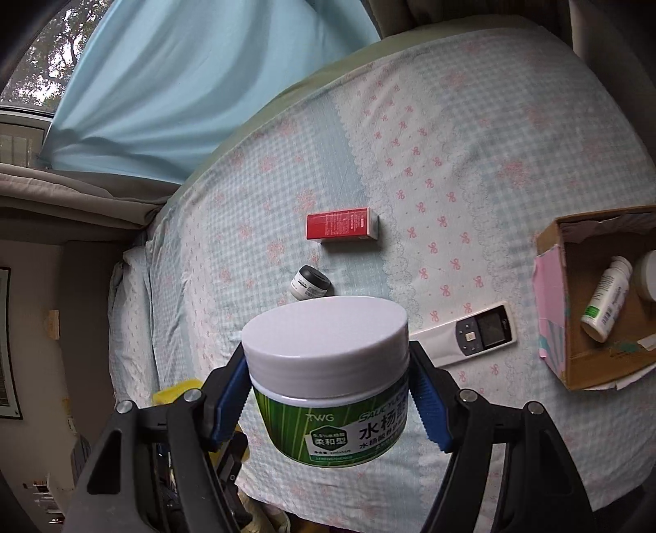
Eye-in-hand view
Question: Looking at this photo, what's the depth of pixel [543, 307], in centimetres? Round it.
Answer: 23 centimetres.

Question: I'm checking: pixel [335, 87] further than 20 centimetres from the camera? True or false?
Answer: True.

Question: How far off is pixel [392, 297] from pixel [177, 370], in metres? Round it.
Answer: 0.75 metres.

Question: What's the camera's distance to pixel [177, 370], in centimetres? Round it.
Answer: 70 centimetres.

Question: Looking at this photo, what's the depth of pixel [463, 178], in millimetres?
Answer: 303 millimetres.

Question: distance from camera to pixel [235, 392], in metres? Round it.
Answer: 0.08 metres.

